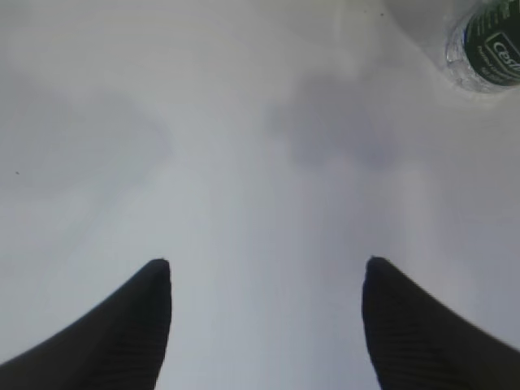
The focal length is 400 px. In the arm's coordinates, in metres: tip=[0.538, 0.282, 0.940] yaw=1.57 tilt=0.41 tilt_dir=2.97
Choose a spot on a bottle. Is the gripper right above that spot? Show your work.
Bottle: pixel (487, 45)
Spot straight below the gripper: (247, 234)
Gap right in the picture ≈ 0.145 m
Gap up in the picture ≈ 0.122 m
Picture right, in the arm's axes = (cos(yaw), sin(yaw)) = (cos(1.57), sin(1.57)) = (0.001, 1.000)
Picture up, in the arm's axes = (-sin(yaw), cos(yaw)) = (-1.000, 0.001)
Move = gap right × picture right + gap up × picture up = 0.145 × (0.001, 1.000) + 0.122 × (-1.000, 0.001) = (-0.122, 0.145) m
Target = tip + move = (0.538, 0.282) + (-0.122, 0.145) = (0.416, 0.427) m
Length of the move = √((-0.122)² + 0.145²) = 0.189 m
Lined up (within 0.02 m)? 0.189 ≥ 0.02, so no
